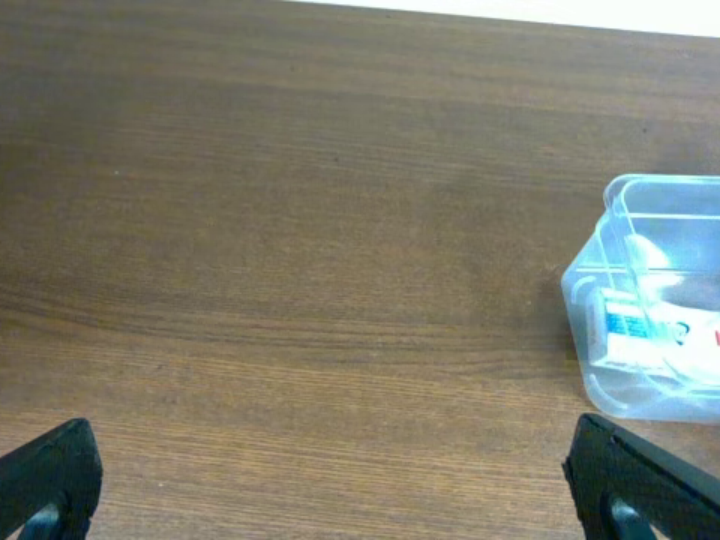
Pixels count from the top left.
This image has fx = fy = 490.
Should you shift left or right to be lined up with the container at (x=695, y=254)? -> Right
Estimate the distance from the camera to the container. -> Roughly 36 centimetres
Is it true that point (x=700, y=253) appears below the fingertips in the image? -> No
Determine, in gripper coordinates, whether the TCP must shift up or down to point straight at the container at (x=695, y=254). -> Down
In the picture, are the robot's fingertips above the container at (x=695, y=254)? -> No
